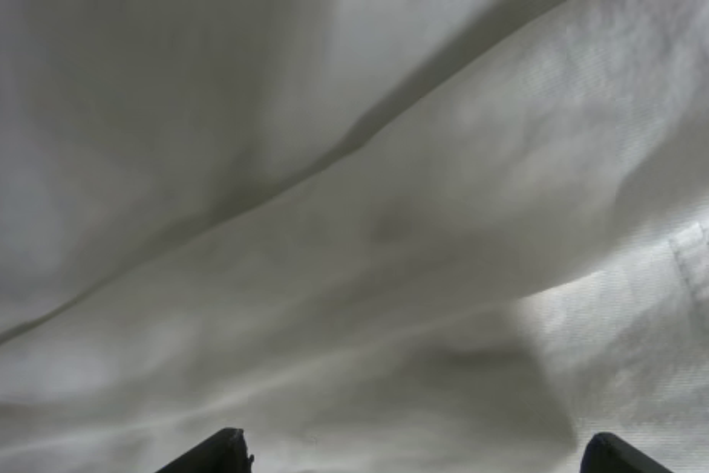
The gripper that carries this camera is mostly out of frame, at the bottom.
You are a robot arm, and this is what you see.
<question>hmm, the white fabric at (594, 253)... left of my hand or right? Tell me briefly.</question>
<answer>I'd say right.</answer>
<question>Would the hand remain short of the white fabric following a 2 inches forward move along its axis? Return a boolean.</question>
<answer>False</answer>
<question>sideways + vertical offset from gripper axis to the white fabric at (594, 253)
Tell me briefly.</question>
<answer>Go 1.6 inches to the right and 1.1 inches up.</answer>
